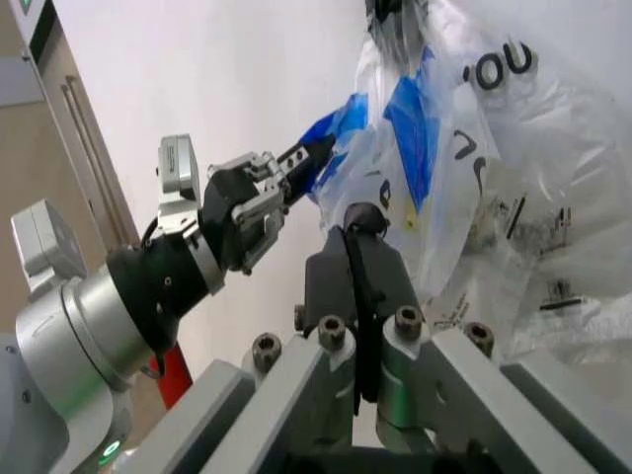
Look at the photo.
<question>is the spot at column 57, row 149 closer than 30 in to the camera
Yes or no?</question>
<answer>no</answer>
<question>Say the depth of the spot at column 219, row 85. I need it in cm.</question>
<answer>approximately 60.1 cm</answer>
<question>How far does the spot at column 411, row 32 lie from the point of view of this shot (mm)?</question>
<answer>approximately 382 mm</answer>
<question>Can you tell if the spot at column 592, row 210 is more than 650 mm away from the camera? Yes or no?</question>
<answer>no</answer>
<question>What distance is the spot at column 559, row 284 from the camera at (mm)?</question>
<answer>approximately 351 mm</answer>
